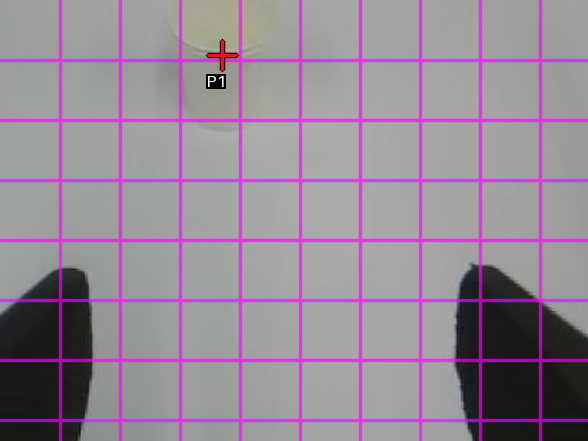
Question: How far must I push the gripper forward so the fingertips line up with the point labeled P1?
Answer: ~31.7 cm

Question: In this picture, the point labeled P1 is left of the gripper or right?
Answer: Left

